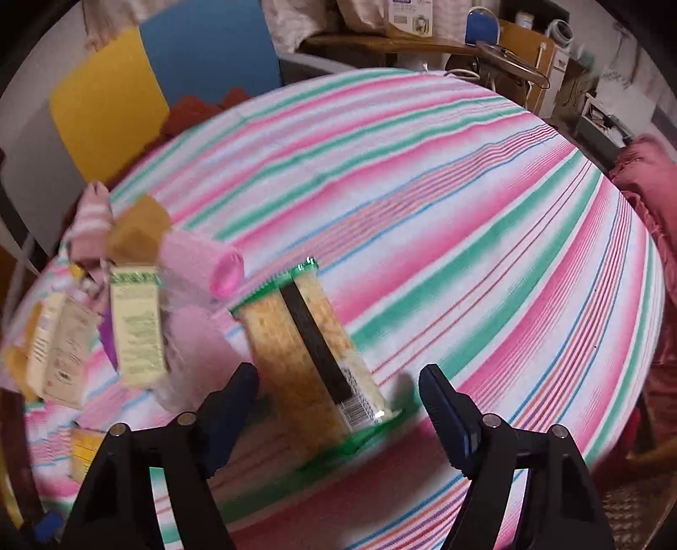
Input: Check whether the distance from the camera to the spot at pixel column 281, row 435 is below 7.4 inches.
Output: Yes
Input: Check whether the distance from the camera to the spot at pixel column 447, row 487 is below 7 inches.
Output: Yes
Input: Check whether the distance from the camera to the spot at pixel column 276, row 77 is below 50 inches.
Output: Yes
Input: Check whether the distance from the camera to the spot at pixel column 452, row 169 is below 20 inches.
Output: Yes
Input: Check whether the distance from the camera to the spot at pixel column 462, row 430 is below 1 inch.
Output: No
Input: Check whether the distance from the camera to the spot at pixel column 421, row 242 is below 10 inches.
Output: Yes
